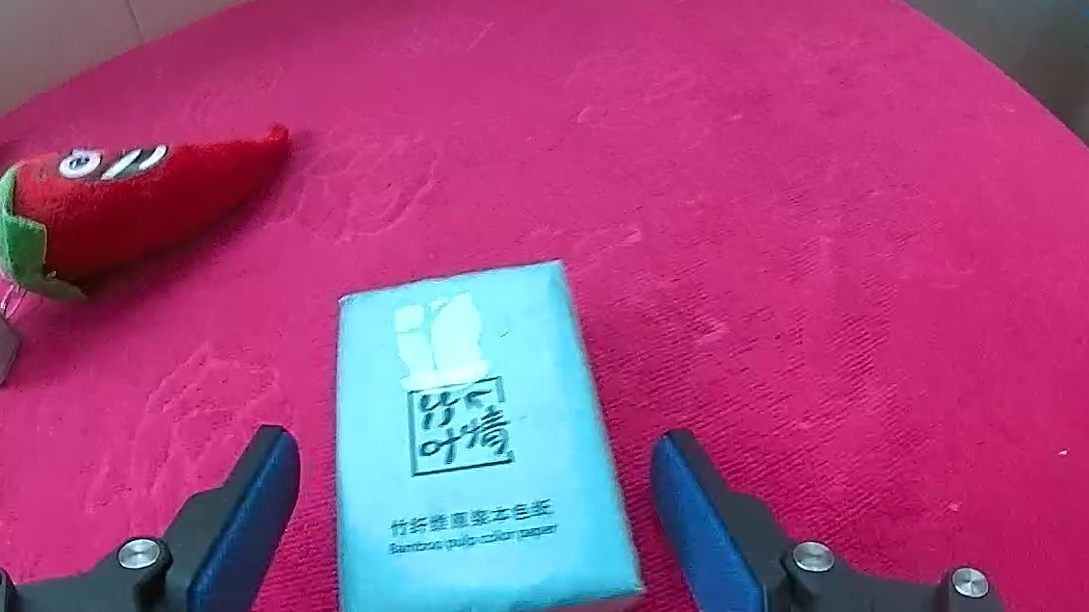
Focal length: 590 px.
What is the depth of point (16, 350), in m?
0.17
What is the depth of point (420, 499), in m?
0.10
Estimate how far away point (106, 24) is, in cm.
32.4
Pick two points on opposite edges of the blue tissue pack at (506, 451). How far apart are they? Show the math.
Actual span ≈ 4.8 cm
Edge pixels: (337, 474), (606, 439)
Span in pixels = √((606 − 337)² + (474 − 439)²) = 271 px
